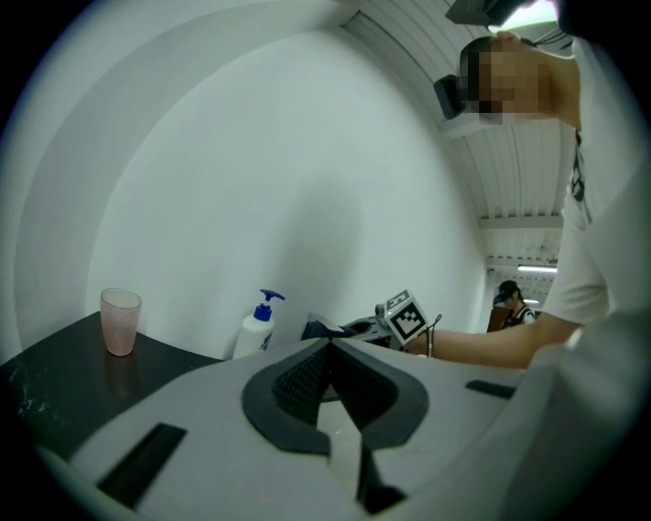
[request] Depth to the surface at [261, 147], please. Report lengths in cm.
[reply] 33
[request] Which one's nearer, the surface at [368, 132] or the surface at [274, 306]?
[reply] surface at [274, 306]
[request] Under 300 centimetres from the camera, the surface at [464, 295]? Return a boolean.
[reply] True
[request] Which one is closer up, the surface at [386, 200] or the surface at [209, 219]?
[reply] surface at [209, 219]
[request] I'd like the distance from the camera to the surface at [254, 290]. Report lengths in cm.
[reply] 34
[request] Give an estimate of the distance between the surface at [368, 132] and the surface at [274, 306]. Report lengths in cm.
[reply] 73
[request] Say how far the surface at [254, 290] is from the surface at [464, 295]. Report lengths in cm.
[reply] 157
